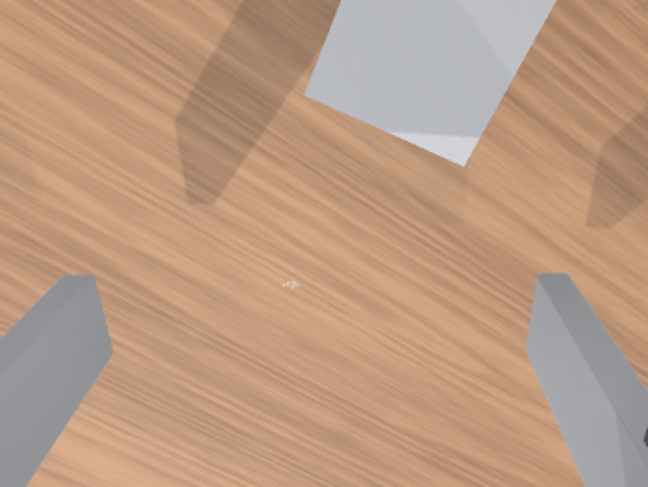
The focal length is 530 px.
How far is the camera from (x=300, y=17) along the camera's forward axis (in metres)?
0.108

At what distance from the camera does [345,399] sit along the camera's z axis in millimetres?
157

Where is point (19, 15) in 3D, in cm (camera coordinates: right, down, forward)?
(-6.4, -4.8, 11.5)

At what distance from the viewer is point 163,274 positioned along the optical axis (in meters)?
0.143

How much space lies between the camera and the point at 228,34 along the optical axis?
112mm

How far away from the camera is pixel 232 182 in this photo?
12.8cm

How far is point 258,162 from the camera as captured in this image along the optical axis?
0.410 feet

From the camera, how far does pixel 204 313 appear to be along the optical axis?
0.485ft

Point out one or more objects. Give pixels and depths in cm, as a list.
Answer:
- cube (426, 37): 8.0 cm

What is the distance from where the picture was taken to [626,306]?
0.434 ft

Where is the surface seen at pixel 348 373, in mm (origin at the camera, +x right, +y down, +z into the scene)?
(7, 37, 153)
